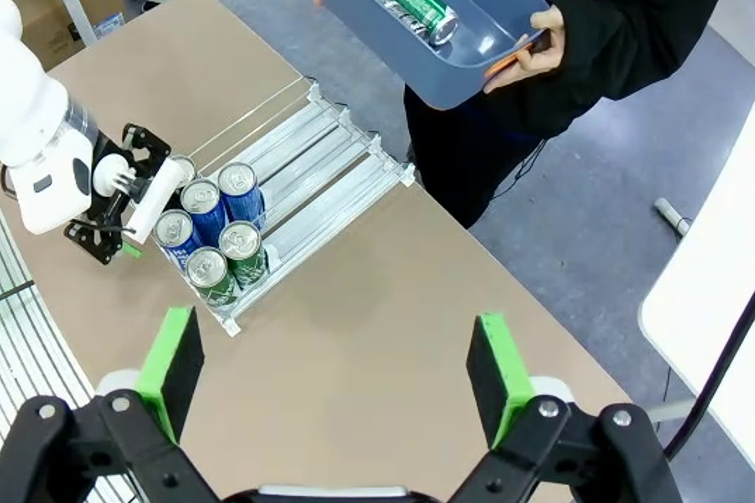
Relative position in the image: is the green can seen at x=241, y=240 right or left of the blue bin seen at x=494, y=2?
Left.
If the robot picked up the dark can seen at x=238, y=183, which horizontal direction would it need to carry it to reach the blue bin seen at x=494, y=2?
Right.
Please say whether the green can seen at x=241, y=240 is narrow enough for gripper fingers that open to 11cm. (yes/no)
Yes.
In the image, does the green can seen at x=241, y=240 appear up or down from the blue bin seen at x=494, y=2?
Down.
